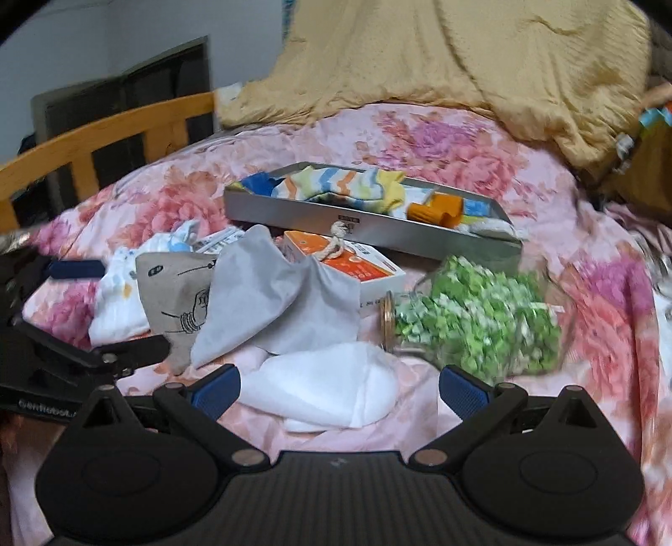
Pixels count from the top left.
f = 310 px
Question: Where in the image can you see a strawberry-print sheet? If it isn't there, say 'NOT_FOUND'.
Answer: NOT_FOUND

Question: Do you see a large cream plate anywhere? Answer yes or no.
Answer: No.

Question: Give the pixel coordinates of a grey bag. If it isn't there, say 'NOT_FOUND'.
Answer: column 273, row 303

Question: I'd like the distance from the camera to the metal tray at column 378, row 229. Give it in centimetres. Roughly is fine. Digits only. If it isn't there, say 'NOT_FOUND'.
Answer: 31

